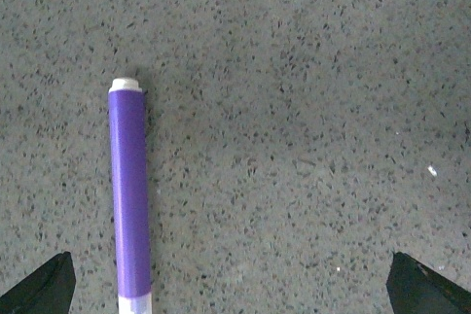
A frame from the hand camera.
**Question:** pointing at the purple pen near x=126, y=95: required horizontal and vertical move
Spell it out.
**Answer:** Left thirty-seven millimetres; up nineteen millimetres

**Question:** How far away from the viewer does the purple pen sit? Spell it out.
**Answer:** One hundred seventy millimetres

